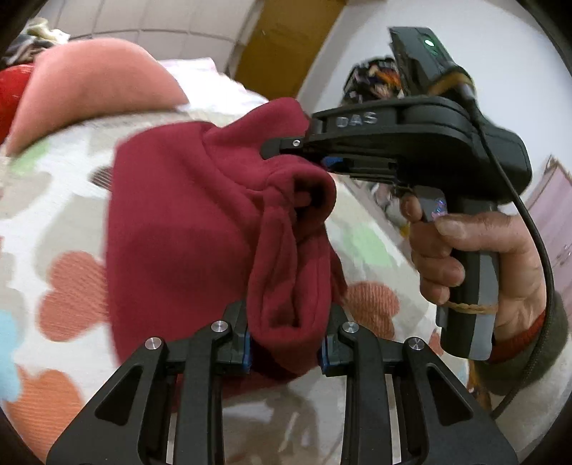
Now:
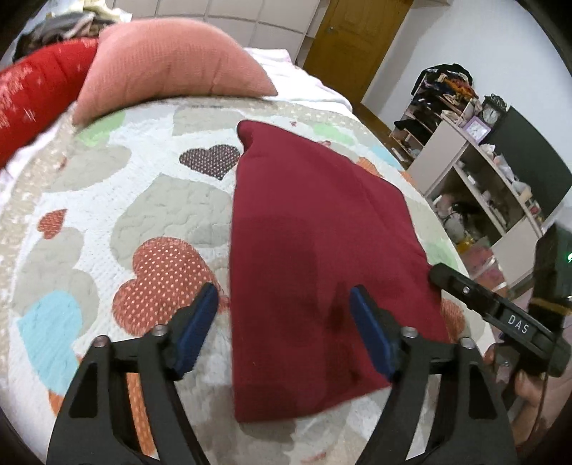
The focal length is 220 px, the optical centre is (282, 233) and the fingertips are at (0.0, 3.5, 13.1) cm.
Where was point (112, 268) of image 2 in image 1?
[35, 284]
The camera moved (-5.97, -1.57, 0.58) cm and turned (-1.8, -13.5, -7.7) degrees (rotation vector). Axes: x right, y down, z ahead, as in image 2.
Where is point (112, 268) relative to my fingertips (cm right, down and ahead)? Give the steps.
Same point in image 1: (35, 284)
Lens distortion: large, but it mostly cancels out here
With the camera's turn undone = (35, 284) rotated by (1.8, 13.5, 7.7) degrees = (127, 244)
Shift in y = 244 - 268 = -24 px
Pixels from centre = 244 - 233 = 11 px
Depth = (focal length × move down - pixels from centre × move ahead) / shift = (220 × (-1.57) - 11 × 0.58) / (-24) = (-345.4 - 6.38) / (-24) = -351.78 / (-24) = 14.7 cm
Right of the camera ≈ -14.7 cm
Down from the camera ≈ 3.0 cm
From the fingertips = (right, down, depth) - fingertips = (-14.7, 3.0, 14.7) - (0.0, 3.5, 13.1) = (-14.7, -0.5, 1.6) cm
Between the fingers? no
